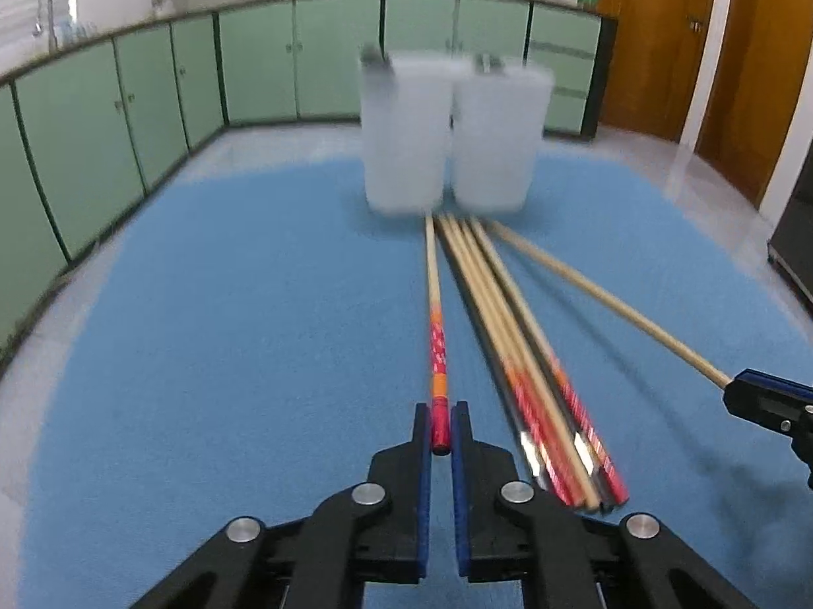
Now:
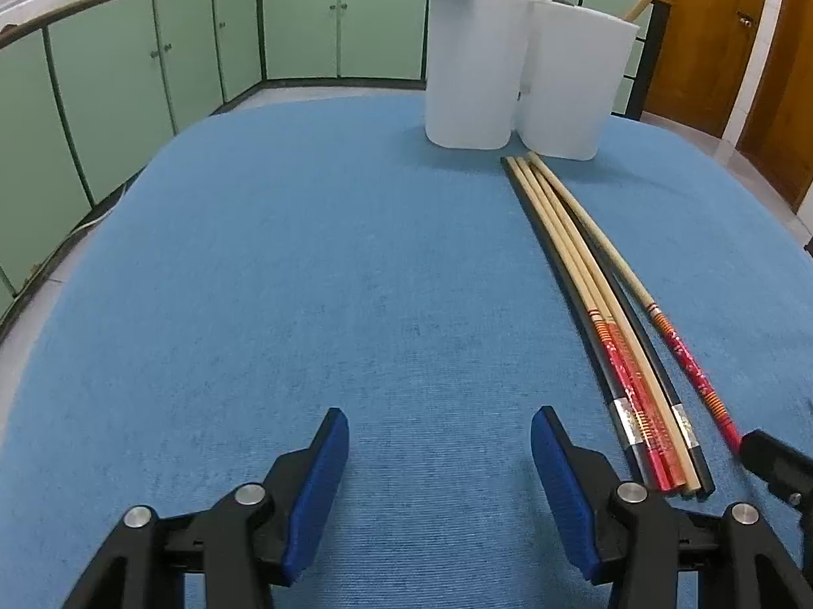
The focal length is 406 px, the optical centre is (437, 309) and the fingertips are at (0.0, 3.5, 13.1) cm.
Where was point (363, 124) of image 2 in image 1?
[313, 192]
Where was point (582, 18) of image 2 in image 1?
[499, 86]
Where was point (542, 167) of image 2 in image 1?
[471, 225]
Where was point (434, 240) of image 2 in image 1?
[373, 305]
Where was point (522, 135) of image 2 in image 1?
[455, 192]
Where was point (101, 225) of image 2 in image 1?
[79, 285]
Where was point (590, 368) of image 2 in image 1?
[502, 408]
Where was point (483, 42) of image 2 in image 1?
[410, 117]
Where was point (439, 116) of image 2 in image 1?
[376, 181]
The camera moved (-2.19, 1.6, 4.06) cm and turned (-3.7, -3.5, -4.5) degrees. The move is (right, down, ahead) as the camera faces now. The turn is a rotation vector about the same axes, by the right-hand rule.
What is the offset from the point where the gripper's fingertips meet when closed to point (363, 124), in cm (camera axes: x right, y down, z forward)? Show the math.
Match in image 1: (313, 192)
Lens distortion: too large to triangulate
Estimated depth ≈ 30.8 cm
Right of the camera ≈ -6.2 cm
Down from the camera ≈ -15.4 cm
From the fingertips = (right, down, depth) - fingertips = (-6.2, -15.4, 30.8) - (0.0, 3.5, 13.1) = (-6.2, -18.9, 17.7) cm
Between the fingers? no
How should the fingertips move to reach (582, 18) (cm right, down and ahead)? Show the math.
Match in image 1: (499, 86)
Lens distortion: too large to triangulate
Estimated depth ≈ 19.8 cm
Right of the camera ≈ 9.3 cm
Down from the camera ≈ -18.6 cm
From the fingertips = (right, down, depth) - fingertips = (9.3, -18.6, 19.8) - (0.0, 3.5, 13.1) = (9.3, -22.1, 6.7) cm
Between the fingers? no
